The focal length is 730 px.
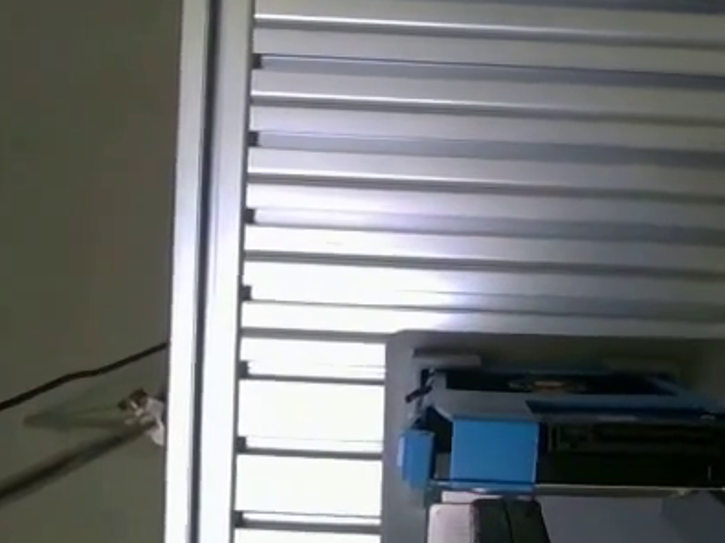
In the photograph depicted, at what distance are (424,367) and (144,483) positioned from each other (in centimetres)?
99.5

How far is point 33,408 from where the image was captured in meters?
1.234

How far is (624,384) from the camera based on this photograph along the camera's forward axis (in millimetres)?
294

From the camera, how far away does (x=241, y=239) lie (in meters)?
0.389

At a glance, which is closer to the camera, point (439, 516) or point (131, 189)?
point (439, 516)

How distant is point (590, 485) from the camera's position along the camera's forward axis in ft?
0.693

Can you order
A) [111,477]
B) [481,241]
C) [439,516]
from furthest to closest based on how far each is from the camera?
[111,477] > [481,241] > [439,516]

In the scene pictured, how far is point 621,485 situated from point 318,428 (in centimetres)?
19.6

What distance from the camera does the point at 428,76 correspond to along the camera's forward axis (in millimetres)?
378

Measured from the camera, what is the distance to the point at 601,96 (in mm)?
366

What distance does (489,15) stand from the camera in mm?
374

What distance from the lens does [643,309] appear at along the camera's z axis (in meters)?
0.359

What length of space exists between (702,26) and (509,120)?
0.362 feet

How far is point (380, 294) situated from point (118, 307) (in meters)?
0.935

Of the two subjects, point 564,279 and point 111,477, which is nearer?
point 564,279

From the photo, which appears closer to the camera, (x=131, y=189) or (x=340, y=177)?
(x=340, y=177)

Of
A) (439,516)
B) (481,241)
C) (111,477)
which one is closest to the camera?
(439,516)

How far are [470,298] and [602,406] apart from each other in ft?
0.444

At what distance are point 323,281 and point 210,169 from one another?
0.274ft

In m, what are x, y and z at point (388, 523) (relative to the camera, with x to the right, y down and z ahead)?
(0.013, 0.130, 0.367)

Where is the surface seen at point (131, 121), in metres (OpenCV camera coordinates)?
(-0.366, -0.238, 1.227)

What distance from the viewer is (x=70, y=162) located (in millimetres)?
1240

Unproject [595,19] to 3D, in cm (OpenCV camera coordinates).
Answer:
(12.0, -13.0, 36.7)
